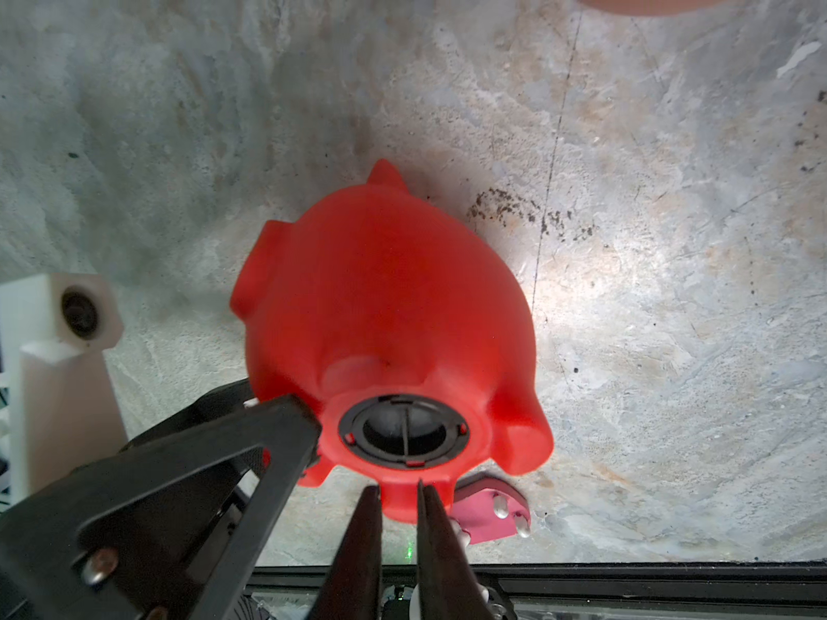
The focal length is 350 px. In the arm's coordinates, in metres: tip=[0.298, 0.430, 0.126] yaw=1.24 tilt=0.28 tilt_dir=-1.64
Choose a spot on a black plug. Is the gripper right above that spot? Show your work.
Black plug: at (404, 429)
Spot straight below the gripper: (415, 423)
Error right in the image ~ -0.004 m
Error up in the image ~ -0.004 m
Image right, in the arm's axes = (cos(yaw), sin(yaw)) = (cos(1.24), sin(1.24)) = (0.325, 0.946)
Image up, in the arm's axes = (-sin(yaw), cos(yaw)) = (-0.946, 0.325)
Move = error right * image right + error up * image up = -0.004 * (0.325, 0.946) + (-0.004) * (-0.946, 0.325) = (0.002, -0.005) m
New position = tip + move = (0.298, 0.430) + (0.002, -0.005) = (0.300, 0.425) m
Distance to move = sqrt(0.002**2 + (-0.005)**2) = 0.005 m
Lined up (within 0.02 m)? 0.005 < 0.02, so yes
